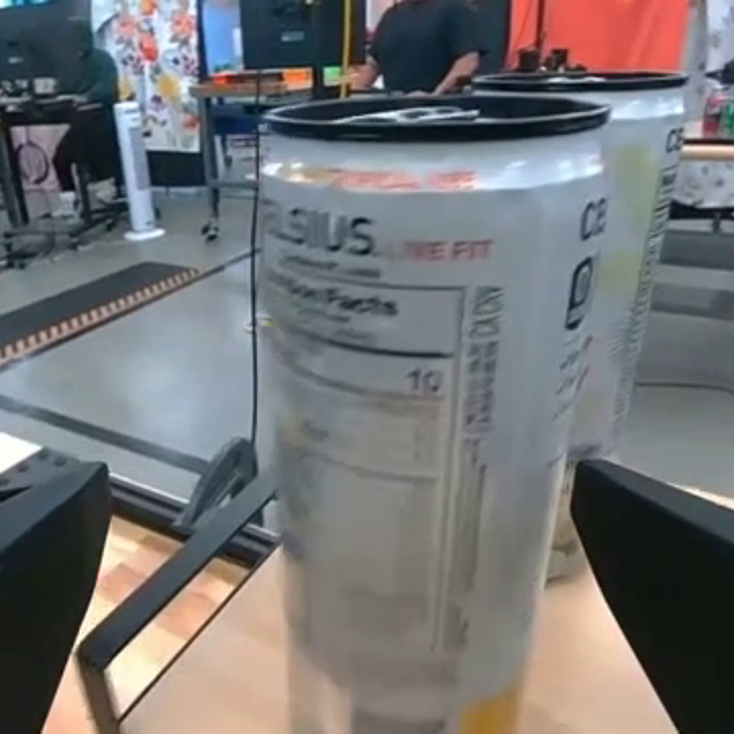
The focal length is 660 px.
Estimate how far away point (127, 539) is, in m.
0.474
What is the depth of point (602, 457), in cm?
19.9
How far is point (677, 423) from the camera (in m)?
2.106
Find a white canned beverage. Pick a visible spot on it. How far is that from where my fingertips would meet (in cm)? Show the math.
Where the fingertips would meet: at (349, 484), depth ≈ 10.9 cm
White canned beverage: at (435, 204), depth ≈ 8.9 cm
Ahead = object depth − fingertip depth = 8.9 − 10.9 = -2.0 cm
Right of the fingertips ≈ 1.0 cm
Down from the fingertips ≈ -4.1 cm
Total distance = √(ahead² + right² + down²) = √((-2.0)² + 1.0² + (-4.1)²) = 4.7 cm
